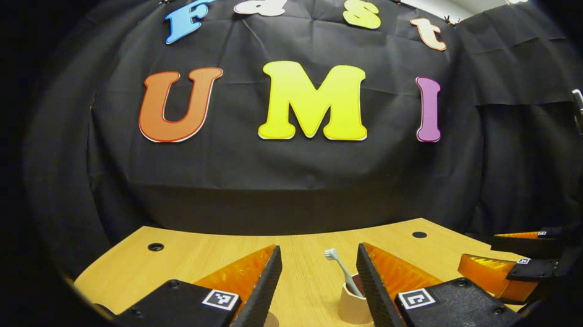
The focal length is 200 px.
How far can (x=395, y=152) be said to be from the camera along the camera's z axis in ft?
1.983

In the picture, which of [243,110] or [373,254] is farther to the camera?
[243,110]

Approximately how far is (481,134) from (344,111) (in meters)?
0.743

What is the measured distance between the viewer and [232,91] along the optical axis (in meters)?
0.545

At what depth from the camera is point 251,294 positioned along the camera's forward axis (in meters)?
0.079

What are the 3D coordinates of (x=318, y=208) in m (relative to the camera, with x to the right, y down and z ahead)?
(0.077, 0.153, 0.575)

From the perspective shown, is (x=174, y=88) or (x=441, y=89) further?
(x=441, y=89)

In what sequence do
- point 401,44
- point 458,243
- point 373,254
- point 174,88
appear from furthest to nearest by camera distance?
1. point 401,44
2. point 174,88
3. point 458,243
4. point 373,254

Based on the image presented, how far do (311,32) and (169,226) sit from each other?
0.893 m

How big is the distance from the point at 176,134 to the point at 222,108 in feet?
0.545

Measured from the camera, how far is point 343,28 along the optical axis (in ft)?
1.943

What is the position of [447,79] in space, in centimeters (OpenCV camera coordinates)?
(68.3, -44.6, 60.9)

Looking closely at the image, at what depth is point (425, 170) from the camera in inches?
24.28

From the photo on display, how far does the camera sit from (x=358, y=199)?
0.594m

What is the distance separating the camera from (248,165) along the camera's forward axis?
546mm

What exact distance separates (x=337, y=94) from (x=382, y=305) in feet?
2.043

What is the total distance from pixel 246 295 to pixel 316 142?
525 mm

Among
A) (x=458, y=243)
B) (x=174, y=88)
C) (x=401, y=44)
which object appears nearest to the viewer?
(x=458, y=243)

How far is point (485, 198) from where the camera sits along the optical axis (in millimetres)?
579

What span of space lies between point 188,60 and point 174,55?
77mm

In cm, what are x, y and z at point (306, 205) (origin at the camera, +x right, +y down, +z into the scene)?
(4.2, 13.9, 56.8)

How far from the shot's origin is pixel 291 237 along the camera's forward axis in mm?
556

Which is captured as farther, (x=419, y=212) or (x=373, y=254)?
(x=419, y=212)
